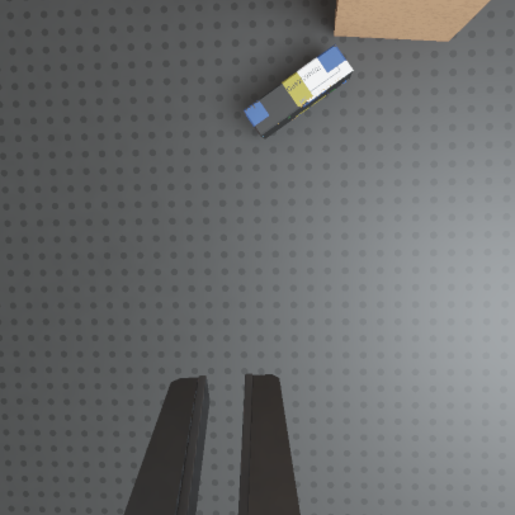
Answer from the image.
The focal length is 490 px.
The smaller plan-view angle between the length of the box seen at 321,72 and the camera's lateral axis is 35 degrees.
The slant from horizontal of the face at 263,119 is 0 degrees.
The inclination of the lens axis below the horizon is 78 degrees.
